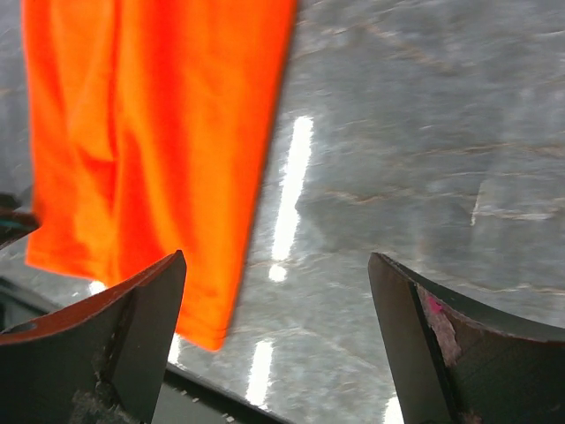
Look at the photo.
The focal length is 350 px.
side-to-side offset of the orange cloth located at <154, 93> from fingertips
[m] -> Left: 0.078 meters
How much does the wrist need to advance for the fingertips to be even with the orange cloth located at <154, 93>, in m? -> ~0.119 meters
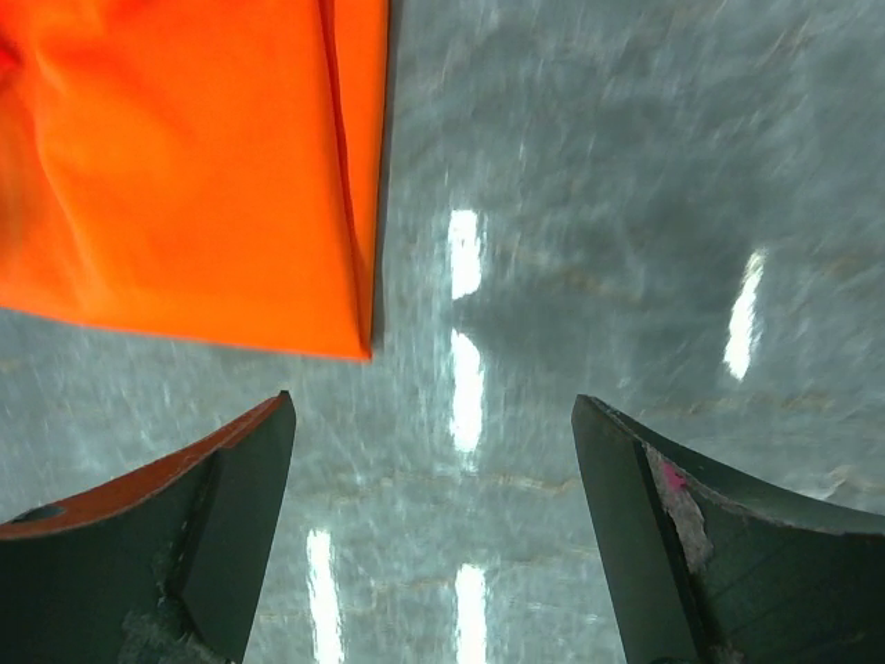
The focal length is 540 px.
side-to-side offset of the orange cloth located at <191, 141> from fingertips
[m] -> Left: 0.088 meters
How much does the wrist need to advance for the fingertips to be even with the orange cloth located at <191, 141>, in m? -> ~0.100 meters
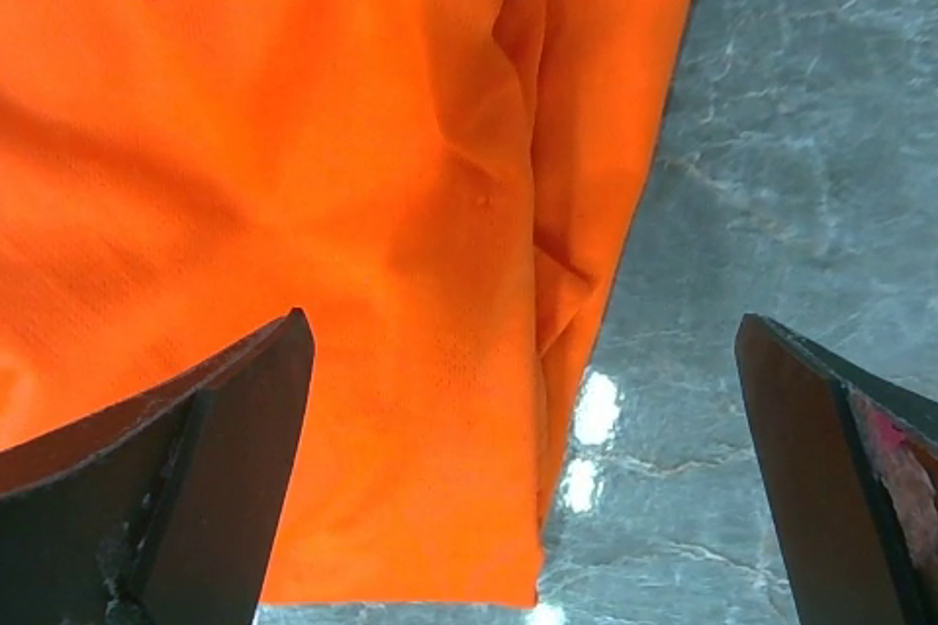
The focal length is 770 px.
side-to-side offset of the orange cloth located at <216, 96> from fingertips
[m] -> Left: 0.070 meters
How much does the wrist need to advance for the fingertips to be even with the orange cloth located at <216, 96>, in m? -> ~0.054 meters
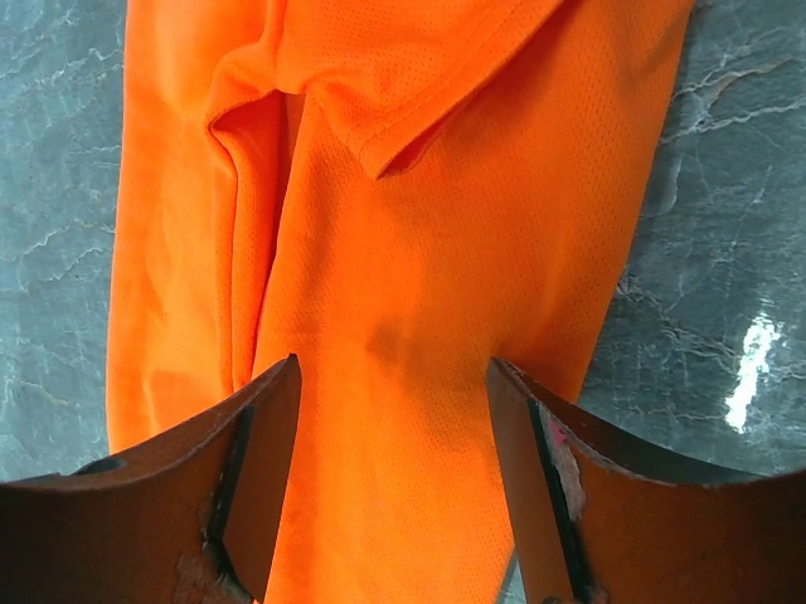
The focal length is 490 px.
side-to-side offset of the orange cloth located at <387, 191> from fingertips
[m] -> Left: 0.002 meters
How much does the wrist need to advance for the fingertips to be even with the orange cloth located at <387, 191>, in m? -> ~0.043 meters
